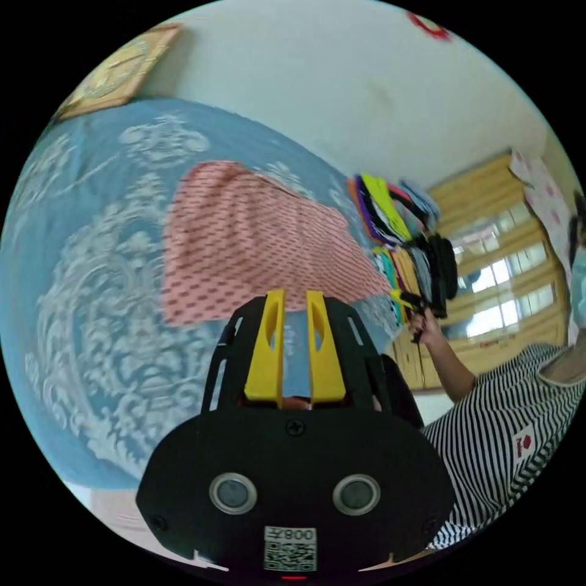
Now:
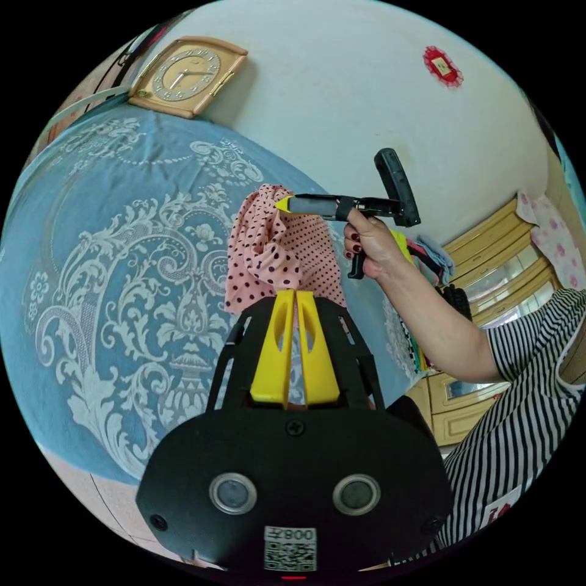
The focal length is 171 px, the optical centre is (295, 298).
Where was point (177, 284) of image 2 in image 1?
[125, 313]
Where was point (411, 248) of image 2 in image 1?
[394, 193]
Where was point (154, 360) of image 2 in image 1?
[128, 391]
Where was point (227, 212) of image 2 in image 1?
[163, 205]
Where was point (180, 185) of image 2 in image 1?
[109, 195]
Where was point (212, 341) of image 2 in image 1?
[168, 360]
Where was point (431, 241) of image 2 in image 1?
[416, 185]
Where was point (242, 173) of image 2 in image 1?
[181, 147]
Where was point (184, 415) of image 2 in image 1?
[165, 428]
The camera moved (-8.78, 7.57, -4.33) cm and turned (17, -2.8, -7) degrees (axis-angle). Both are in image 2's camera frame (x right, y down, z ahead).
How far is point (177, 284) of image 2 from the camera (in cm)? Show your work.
Match in image 1: (125, 313)
Lens distortion: too large to triangulate
Estimated depth ~ 24.8 cm
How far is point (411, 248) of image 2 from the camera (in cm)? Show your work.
Match in image 1: (394, 193)
Lens distortion: too large to triangulate
Estimated depth ~ 151.0 cm
